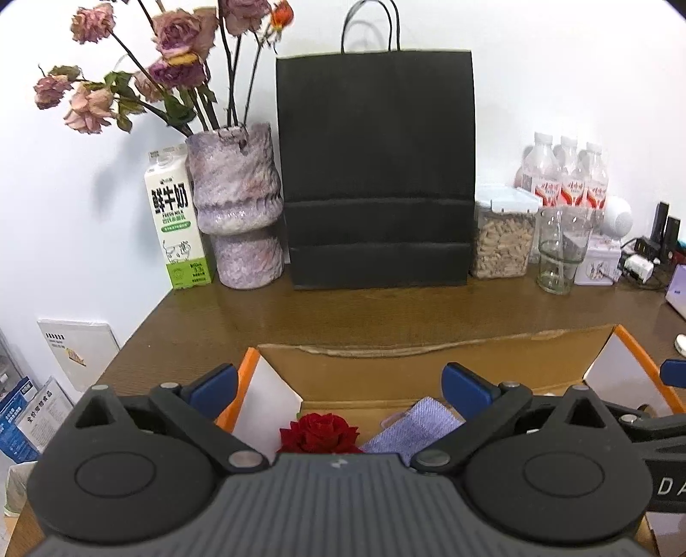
> What distance is there between the surface at (200,160) and the open brown cardboard box at (429,364)?
0.376 metres.
> Need depth of the open brown cardboard box at (429,364) from the camera.
0.244 metres.
> depth of the surface at (262,297)
0.462 metres.
> Quick one: how much further out is the surface at (495,104) than the surface at (575,333)?
0.199 metres.
> From the camera, how far is the surface at (200,160)?
0.383 metres.
> Which of the surface at (295,17) and the surface at (387,534) is the camera farther from?
The surface at (295,17).
> What depth does the camera see the surface at (558,90) at?
0.389 metres.
